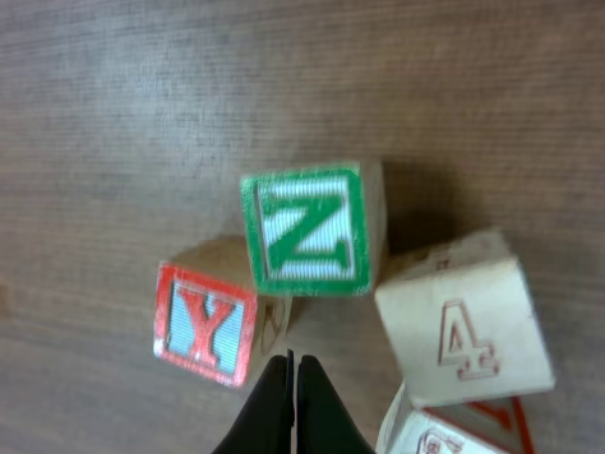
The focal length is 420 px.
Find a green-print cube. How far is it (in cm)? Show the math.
Location: (314, 207)
Edge pixels: (310, 167), (321, 294)
Size in the image = √((321 − 310)² + (294 − 167)²) = 127 px
True size ≈ 3.0 cm
Depth = focal length × true size ÷ size in the image = 420 × 3.0 ÷ 127 = 9.9 cm
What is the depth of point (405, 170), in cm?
11.5
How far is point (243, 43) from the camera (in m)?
0.123
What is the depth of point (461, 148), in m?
0.109
